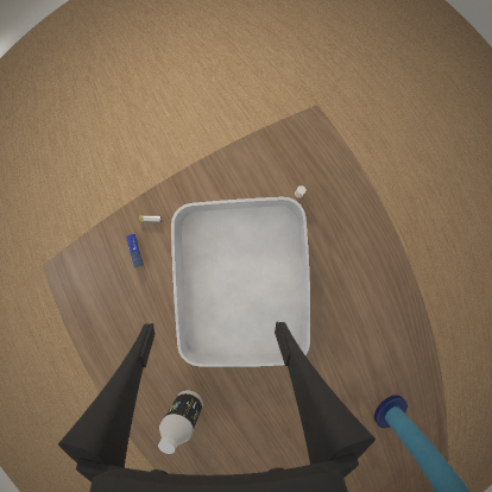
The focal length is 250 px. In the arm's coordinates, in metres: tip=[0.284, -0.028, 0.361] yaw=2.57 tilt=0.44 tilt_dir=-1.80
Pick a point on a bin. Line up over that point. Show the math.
Bin: pixel (240, 279)
Spot straight below the gripper: (240, 284)
Gap right in the image ≈ 0.000 m
Gap up in the image ≈ 0.009 m
Image right, in the arm's axes = (cos(yaw), sin(yaw)) = (cos(2.57), sin(2.57)) = (-0.841, 0.541)
Image up, in the arm's axes = (-sin(yaw), cos(yaw)) = (-0.541, -0.841)
Move = gap right × image right + gap up × image up = 0.000 × (-0.841, 0.541) + 0.009 × (-0.541, -0.841) = (-0.005, -0.008) m
Target = tip + move = (0.284, -0.028) + (-0.005, -0.008) = (0.279, -0.036) m
Length of the move = √((-0.005)² + (-0.008)²) = 0.009 m
Lined up before moving (within 0.02 m)? 0.009 < 0.02, so yes
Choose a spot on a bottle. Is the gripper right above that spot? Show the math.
Bottle: pixel (180, 421)
Spot straight below the gripper: (240, 284)
Gap right in the image ≈ -0.100 m
Gap up in the image ≈ -0.244 m
Image right, in the arm's axes = (cos(yaw), sin(yaw)) = (cos(2.57), sin(2.57)) = (-0.841, 0.541)
Image up, in the arm's axes = (-sin(yaw), cos(yaw)) = (-0.541, -0.841)
Move = gap right × image right + gap up × image up = -0.100 × (-0.841, 0.541) + (-0.244) × (-0.541, -0.841) = (0.216, 0.151) m
Target = tip + move = (0.284, -0.028) + (0.216, 0.151) = (0.500, 0.123) m
Length of the move = √(0.216² + 0.151²) = 0.264 m
Lined up (within 0.02 m)? 0.264 ≥ 0.02, so no
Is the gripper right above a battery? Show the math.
Battery: pixel (134, 251)
Spot straight below the gripper: (240, 284)
Gap right in the image ≈ -0.216 m
Gap up in the image ≈ 0.068 m
Image right, in the arm's axes = (cos(yaw), sin(yaw)) = (cos(2.57), sin(2.57)) = (-0.841, 0.541)
Image up, in the arm's axes = (-sin(yaw), cos(yaw)) = (-0.541, -0.841)
Move = gap right × image right + gap up × image up = -0.216 × (-0.841, 0.541) + 0.068 × (-0.541, -0.841) = (0.145, -0.174) m
Target = tip + move = (0.284, -0.028) + (0.145, -0.174) = (0.429, -0.202) m
Length of the move = √(0.145² + (-0.174)²) = 0.226 m
Lined up (within 0.02 m)? 0.226 ≥ 0.02, so no
